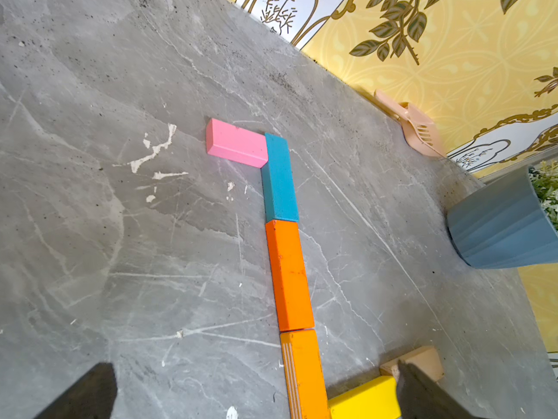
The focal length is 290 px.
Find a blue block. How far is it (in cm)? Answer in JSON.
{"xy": [278, 181], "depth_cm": 28.2}
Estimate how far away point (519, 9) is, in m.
0.40
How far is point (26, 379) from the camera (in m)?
0.15
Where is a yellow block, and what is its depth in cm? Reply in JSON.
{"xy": [364, 410], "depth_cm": 24.2}
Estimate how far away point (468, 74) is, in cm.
49.0
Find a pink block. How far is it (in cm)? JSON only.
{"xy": [235, 143], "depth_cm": 26.8}
